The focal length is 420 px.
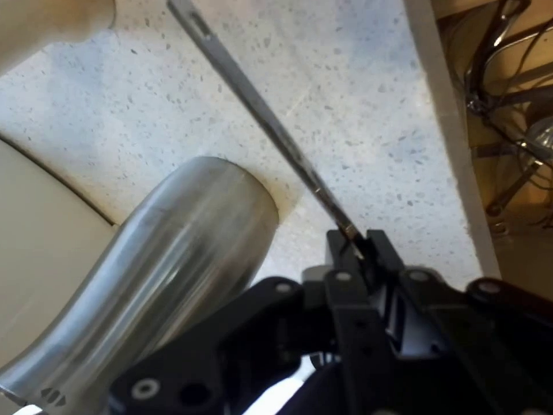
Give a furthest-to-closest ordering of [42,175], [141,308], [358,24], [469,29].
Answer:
[42,175], [469,29], [141,308], [358,24]

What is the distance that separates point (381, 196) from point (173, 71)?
5.21 inches

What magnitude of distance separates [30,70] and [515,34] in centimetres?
32.6

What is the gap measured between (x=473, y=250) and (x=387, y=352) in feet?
0.53

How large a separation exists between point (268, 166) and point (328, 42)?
8.8 cm

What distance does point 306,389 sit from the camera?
0.09 meters

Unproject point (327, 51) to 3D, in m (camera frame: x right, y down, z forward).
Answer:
(0.022, -0.068, 0.185)

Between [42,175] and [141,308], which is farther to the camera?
[42,175]

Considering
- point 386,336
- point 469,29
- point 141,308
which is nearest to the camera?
point 386,336

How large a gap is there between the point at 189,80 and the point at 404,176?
0.411ft

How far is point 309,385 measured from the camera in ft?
0.29

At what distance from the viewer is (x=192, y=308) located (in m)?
0.23

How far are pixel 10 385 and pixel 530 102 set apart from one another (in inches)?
13.79

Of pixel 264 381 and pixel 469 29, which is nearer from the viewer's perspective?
pixel 264 381

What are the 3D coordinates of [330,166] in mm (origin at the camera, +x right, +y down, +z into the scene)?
(30, -22, 230)

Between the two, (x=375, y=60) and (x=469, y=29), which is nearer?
(x=375, y=60)

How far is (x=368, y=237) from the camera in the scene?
0.521 ft

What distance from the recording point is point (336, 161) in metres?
0.23

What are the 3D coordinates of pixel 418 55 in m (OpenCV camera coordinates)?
(0.057, -0.061, 0.170)

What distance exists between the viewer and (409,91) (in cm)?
18.2

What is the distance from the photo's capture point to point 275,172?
0.828 feet

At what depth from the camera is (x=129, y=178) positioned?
1.075 feet

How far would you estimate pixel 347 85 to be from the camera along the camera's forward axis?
0.19 m
